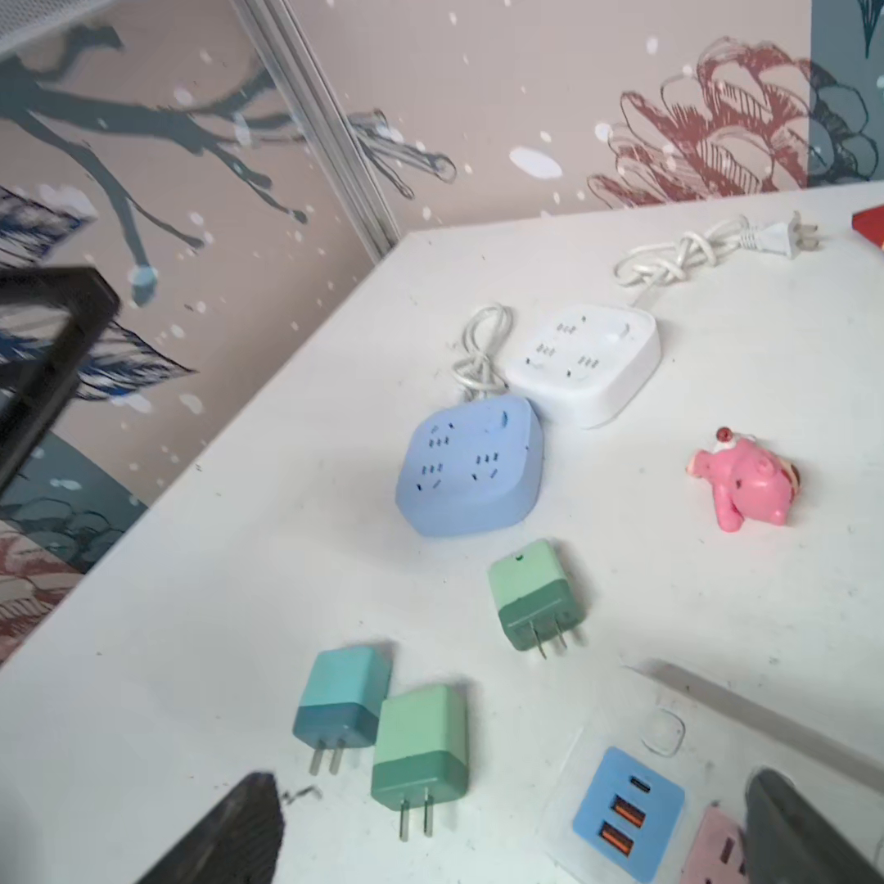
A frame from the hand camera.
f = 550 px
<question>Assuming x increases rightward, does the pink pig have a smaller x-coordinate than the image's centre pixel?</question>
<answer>no</answer>
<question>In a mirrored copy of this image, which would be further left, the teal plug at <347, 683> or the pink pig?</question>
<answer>the pink pig</answer>
